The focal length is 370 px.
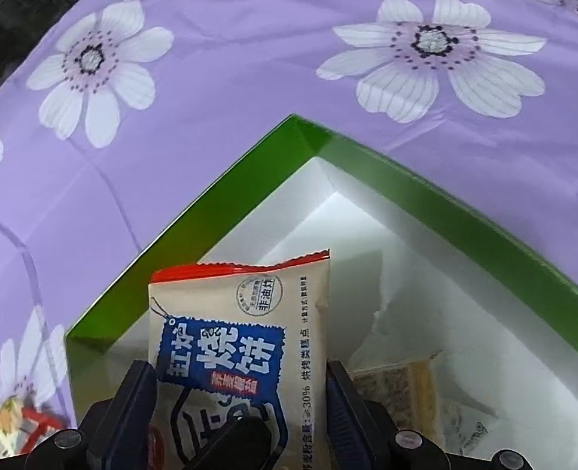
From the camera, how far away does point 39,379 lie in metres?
0.300

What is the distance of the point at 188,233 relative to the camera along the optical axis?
21.3cm

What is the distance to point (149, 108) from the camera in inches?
18.27

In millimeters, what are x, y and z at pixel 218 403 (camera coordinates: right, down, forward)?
(-22, 54, 109)

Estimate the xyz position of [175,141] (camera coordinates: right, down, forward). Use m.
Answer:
(-0.129, -0.110, 0.405)

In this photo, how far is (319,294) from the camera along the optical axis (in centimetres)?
11.6

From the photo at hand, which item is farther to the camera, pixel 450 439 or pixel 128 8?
pixel 128 8

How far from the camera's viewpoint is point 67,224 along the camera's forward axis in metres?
0.426

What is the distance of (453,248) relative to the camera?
16.1 centimetres

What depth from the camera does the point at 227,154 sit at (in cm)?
35.0

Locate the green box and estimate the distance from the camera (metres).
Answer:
[466,235], 0.141 metres

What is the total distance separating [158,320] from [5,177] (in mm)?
519

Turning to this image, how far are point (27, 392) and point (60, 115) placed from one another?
0.395m

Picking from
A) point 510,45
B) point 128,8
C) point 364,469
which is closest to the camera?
point 364,469

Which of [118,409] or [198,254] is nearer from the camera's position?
[118,409]

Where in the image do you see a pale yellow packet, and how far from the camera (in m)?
[406, 396], 0.113 m

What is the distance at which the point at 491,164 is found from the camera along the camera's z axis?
0.224 metres

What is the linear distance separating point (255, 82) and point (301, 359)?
367mm

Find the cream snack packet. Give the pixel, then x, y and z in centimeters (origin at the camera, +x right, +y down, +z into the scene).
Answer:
[238,342], at (-1.6, 3.5, 11.5)
